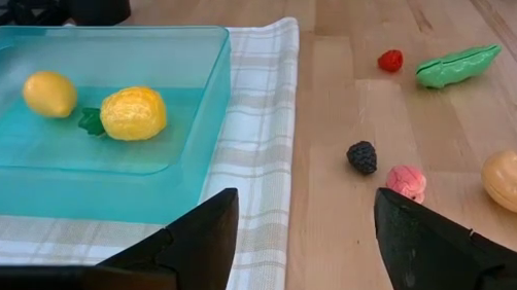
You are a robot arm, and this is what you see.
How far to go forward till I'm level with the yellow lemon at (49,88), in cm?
The yellow lemon at (49,88) is 20.9 centimetres ahead.

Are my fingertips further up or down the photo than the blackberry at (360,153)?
In the photo, the fingertips appear further down.

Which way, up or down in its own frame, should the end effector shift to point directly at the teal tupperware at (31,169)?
It's down.

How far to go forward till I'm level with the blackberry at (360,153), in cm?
The blackberry at (360,153) is 15.1 centimetres ahead.

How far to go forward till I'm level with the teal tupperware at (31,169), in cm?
The teal tupperware at (31,169) is 8.7 centimetres ahead.

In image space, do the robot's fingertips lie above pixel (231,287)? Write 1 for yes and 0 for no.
1.

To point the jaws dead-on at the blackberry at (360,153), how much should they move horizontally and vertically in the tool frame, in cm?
It's 5.5 centimetres to the right and 3.9 centimetres down.

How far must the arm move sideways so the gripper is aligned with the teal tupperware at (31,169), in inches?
Estimate: 6.3 inches to the left.

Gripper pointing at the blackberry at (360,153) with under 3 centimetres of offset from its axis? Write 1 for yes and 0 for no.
0

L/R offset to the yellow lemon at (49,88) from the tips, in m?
Maybe 0.223 metres to the left.

